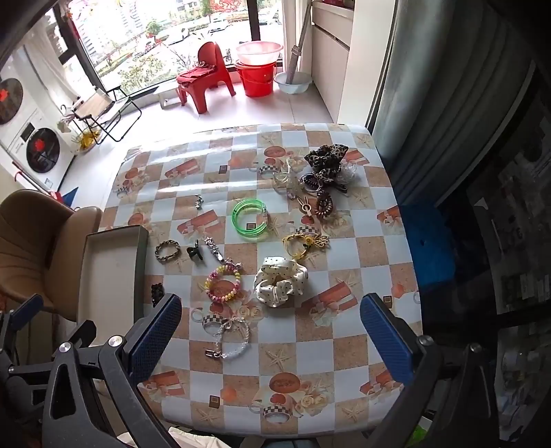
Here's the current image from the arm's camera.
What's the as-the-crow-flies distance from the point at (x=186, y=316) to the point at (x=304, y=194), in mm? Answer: 353 mm.
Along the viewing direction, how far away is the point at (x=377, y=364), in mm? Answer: 303 mm.
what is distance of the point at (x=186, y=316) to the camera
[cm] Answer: 36.7 cm.
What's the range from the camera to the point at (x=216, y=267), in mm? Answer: 404 mm.
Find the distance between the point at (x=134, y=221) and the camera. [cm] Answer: 46.2 cm.
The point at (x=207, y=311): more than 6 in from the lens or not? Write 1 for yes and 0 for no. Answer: 1
